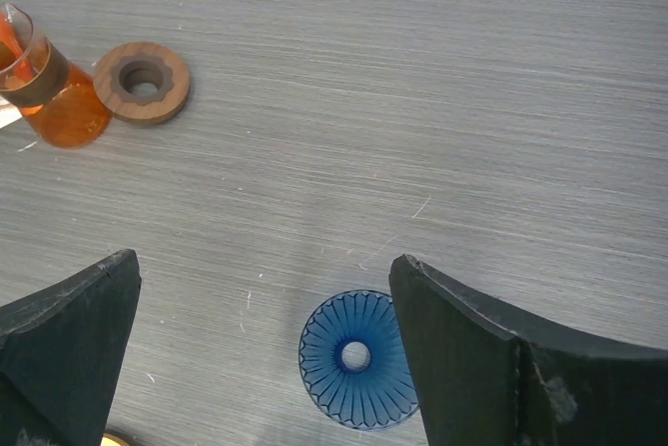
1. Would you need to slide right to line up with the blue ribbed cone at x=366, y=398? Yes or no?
yes
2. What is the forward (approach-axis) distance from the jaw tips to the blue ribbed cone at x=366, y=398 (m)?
0.018
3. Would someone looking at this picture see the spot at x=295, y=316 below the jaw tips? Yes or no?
yes
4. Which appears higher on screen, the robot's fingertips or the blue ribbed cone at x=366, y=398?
the robot's fingertips
